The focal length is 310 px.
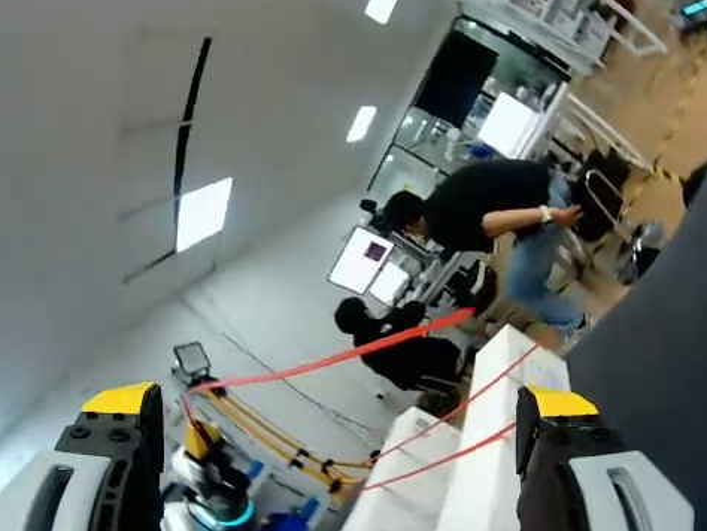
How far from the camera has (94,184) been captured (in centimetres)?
131.1

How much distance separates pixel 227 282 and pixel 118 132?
2.204 m

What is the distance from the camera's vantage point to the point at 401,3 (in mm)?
2867

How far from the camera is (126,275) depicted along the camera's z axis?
6.515 ft

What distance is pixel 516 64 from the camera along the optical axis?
4.001 metres

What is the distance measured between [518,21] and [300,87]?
322.7cm

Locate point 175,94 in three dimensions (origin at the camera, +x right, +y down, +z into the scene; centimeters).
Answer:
(-107.8, -103.4, 148.0)

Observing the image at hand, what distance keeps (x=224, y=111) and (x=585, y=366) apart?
8.028 feet

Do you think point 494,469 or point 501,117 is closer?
point 494,469

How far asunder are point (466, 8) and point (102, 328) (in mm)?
6685

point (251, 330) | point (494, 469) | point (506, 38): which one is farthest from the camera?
point (506, 38)

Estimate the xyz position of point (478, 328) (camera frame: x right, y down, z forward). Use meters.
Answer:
(0.849, 0.435, 2.000)

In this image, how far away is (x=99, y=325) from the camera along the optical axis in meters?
1.913

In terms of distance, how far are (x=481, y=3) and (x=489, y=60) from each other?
2.966 meters

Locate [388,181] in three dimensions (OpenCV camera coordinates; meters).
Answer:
(0.702, -1.664, 6.059)

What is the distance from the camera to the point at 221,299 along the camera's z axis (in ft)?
10.068

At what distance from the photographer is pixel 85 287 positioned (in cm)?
161.5

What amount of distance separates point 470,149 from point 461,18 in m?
3.255

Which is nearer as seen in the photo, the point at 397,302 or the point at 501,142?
the point at 501,142

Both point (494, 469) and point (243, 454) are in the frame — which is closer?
point (494, 469)

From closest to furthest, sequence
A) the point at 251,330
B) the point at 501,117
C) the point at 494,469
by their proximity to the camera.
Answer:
the point at 494,469 < the point at 501,117 < the point at 251,330

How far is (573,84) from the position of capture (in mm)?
3397

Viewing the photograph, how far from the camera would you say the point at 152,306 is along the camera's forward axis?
2559 mm
